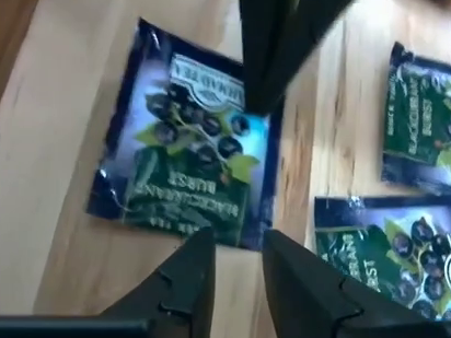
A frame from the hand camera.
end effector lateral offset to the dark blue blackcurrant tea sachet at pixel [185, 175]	Left: 2.1 cm.
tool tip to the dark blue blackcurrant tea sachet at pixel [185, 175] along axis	2.6 cm.
